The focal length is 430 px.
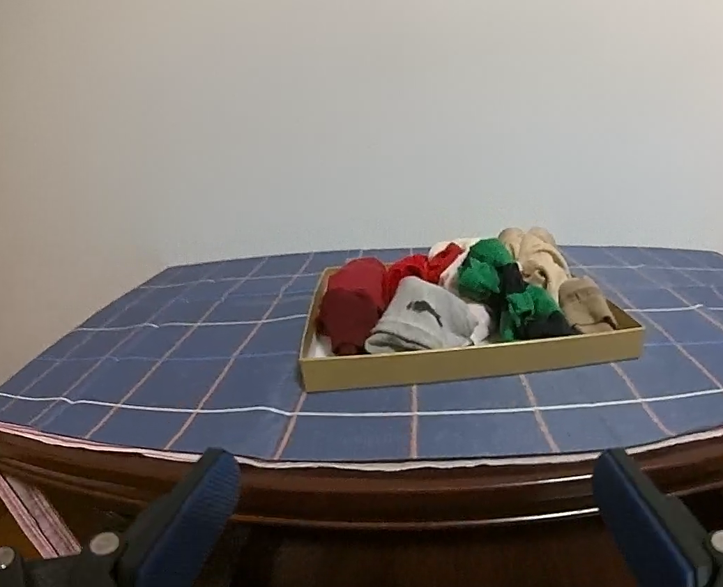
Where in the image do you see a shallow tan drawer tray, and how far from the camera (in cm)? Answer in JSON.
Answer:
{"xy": [468, 358], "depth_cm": 33.5}

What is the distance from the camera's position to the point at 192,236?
2.887 feet

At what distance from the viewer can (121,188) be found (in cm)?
86.2

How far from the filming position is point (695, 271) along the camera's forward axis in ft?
1.766

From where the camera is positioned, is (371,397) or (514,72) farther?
(514,72)

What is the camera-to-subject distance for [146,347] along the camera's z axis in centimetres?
45.1

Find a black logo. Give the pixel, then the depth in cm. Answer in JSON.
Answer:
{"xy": [432, 311], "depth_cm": 36.5}

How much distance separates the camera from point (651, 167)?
71.3 centimetres

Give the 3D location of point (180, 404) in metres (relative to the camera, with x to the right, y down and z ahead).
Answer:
(-0.160, 0.092, 0.338)

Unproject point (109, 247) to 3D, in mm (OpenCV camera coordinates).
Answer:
(-620, -123, 912)

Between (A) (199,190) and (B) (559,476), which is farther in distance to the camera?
(A) (199,190)

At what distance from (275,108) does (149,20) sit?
41.0 centimetres

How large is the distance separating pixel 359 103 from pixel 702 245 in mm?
815

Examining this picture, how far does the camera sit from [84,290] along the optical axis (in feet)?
3.142

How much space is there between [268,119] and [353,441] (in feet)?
2.286

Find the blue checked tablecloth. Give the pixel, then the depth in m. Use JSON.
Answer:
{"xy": [148, 357], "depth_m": 0.427}

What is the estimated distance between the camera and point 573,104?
69.9 cm

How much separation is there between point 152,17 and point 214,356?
2.700ft

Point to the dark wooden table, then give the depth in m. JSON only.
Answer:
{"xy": [427, 493], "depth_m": 0.240}

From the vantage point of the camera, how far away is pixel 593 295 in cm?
38.2
